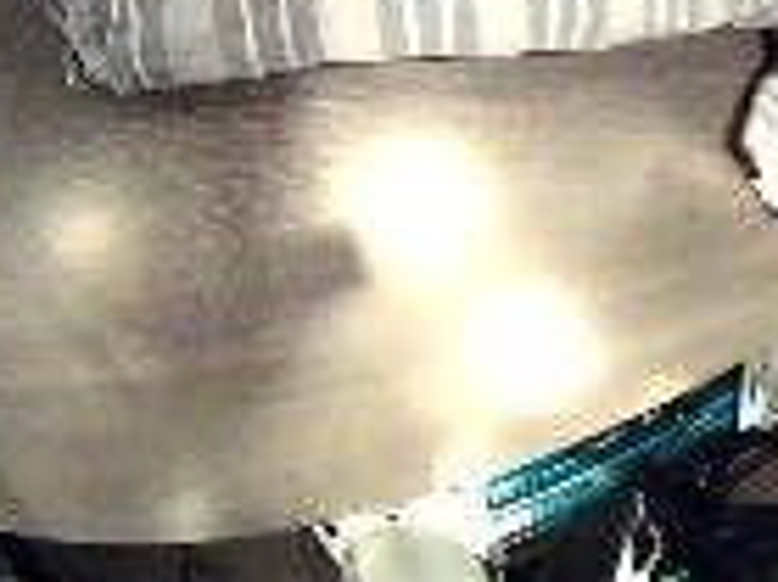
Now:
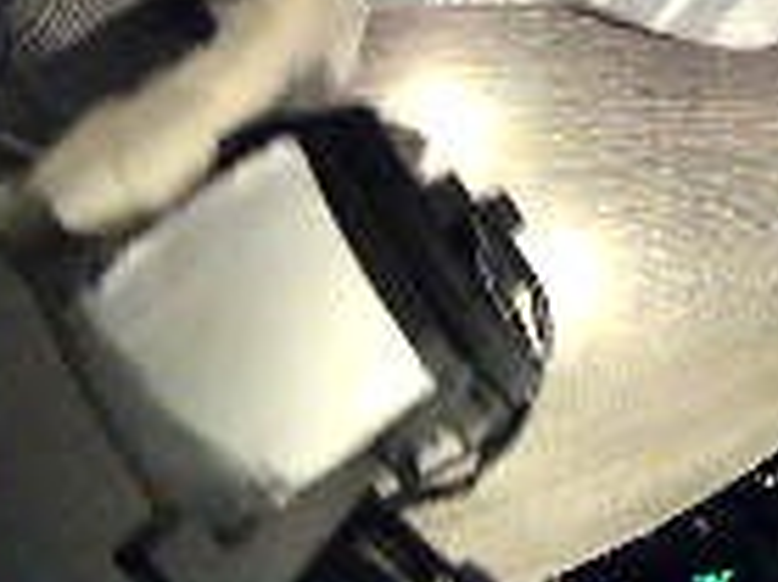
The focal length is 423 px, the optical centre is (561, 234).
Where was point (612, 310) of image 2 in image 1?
[454, 220]
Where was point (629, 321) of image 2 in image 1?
[468, 231]
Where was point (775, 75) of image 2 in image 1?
[558, 76]
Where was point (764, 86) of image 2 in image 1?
[549, 83]
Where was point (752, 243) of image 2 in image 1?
[563, 188]
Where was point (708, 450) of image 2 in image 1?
[575, 374]
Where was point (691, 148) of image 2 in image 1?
[496, 120]
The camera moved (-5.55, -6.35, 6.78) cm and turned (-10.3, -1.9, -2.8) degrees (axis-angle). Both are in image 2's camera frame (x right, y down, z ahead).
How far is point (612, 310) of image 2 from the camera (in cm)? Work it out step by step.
Same point in image 1: (454, 220)
Lens distortion: small
Without the rotation = (454, 220) rotated by (10.3, 1.9, 2.8) degrees = (469, 138)
Disparity in y = 138 − 310 = -172 px
Pixels from centre = 138 − 234 = -96 px
Depth = (focal length × move down − pixels from centre × move ahead) / disparity = (423 × (-6.35) − (-96) × 6.78) / (-172) = (-2686.05 − (-650.88)) / (-172) = -2035.17 / (-172) = 11.8 cm
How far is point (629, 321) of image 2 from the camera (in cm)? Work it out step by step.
Same point in image 1: (468, 231)
Lens distortion: small
Without the rotation = (468, 231) rotated by (10.3, 1.9, 2.8) degrees = (483, 150)
Disparity in y = 150 − 321 = -171 px
Pixels from centre = 150 − 234 = -84 px
Depth = (focal length × move down − pixels from centre × move ahead) / disparity = (423 × (-6.35) − (-84) × 6.78) / (-171) = (-2686.05 − (-569.52)) / (-171) = -2116.53 / (-171) = 12.4 cm
